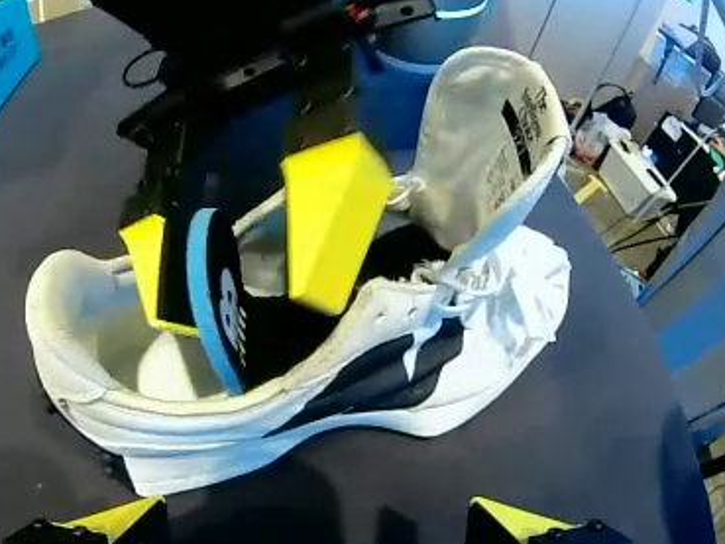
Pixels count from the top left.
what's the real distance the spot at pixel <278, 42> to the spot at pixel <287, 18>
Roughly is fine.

1 cm.

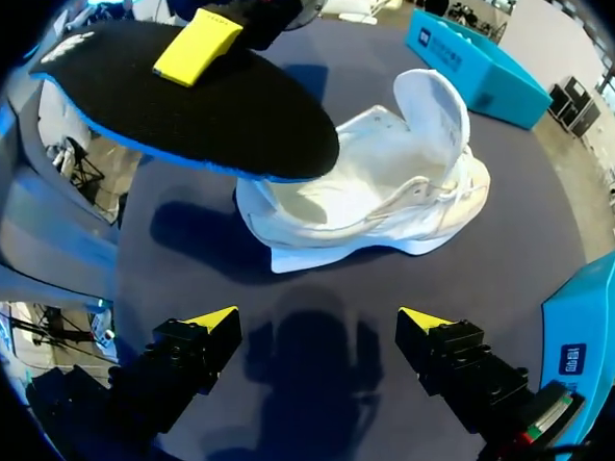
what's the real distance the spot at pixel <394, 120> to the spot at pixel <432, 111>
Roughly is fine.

4 cm.

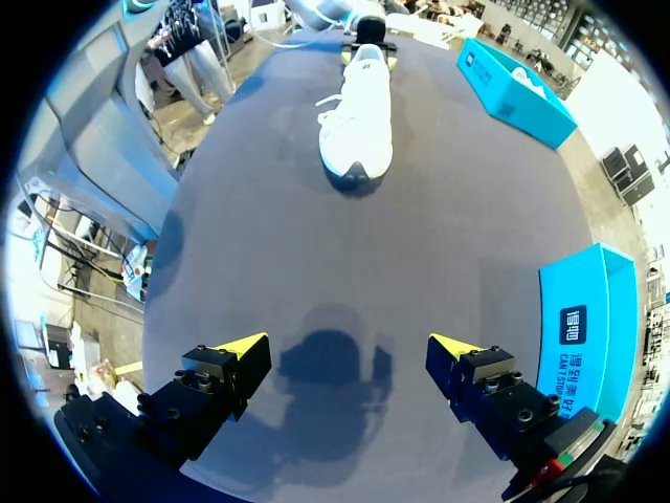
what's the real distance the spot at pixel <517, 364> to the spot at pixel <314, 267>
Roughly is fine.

33 cm.

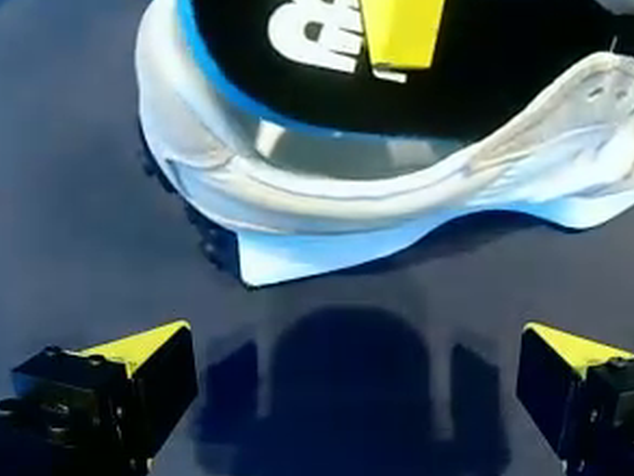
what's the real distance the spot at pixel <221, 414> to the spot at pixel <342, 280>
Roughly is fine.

8 cm.

